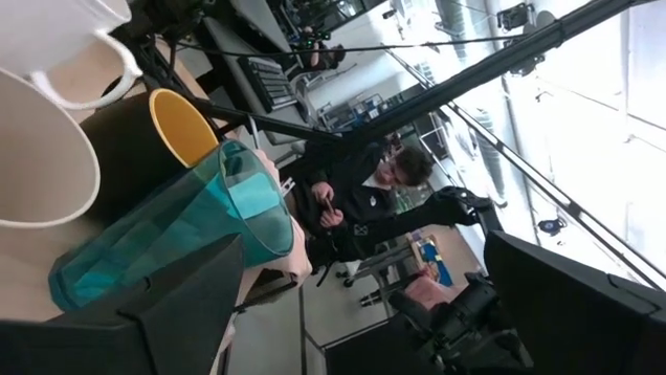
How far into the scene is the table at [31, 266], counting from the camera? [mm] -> roughly 234 millimetres
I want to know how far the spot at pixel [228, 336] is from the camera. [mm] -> roughly 403 millimetres
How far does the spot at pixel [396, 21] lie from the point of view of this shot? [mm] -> roughly 4751 millimetres
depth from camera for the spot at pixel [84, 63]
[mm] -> roughly 447 millimetres
